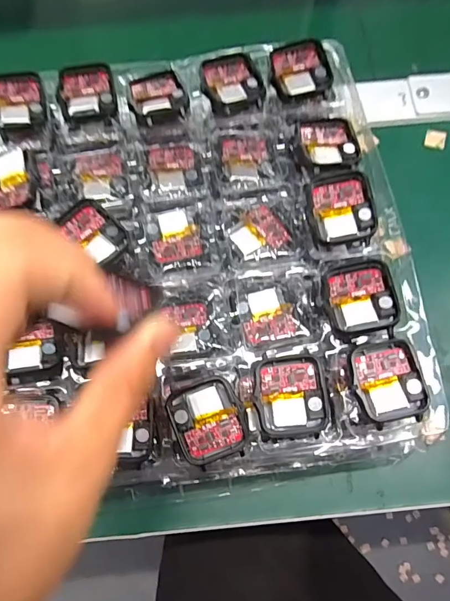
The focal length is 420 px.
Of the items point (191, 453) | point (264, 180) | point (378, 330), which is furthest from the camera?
point (264, 180)

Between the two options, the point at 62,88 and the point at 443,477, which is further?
the point at 62,88

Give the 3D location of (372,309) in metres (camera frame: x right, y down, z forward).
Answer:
(0.082, 0.009, 0.245)

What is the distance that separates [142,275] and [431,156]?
0.846 ft

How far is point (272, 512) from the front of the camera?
24.4 cm

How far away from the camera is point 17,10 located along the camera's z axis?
107.5 centimetres

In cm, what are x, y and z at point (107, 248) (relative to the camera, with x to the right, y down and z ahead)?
(-7.0, -2.7, 25.9)

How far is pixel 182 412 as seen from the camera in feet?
0.714

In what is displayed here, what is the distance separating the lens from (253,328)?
0.256m

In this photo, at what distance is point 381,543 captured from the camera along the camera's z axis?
84.6cm

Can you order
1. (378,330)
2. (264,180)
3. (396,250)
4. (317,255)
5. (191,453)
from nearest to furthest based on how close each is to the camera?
(191,453) < (378,330) < (317,255) < (264,180) < (396,250)

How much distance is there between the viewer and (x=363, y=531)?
2.803ft

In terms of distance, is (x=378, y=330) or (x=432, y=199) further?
(x=432, y=199)

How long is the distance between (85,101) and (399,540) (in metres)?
0.982

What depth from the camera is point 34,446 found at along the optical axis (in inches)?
4.38

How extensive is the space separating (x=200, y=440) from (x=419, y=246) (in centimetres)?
23.0

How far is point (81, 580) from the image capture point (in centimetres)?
77.4

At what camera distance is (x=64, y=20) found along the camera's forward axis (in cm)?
110.4

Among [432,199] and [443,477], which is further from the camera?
[432,199]

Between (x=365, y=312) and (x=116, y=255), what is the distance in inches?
5.85

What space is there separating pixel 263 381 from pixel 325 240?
3.84 inches

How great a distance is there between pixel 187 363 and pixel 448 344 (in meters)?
0.190

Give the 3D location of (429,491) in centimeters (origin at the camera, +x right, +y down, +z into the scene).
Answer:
(13.3, 12.6, 25.8)
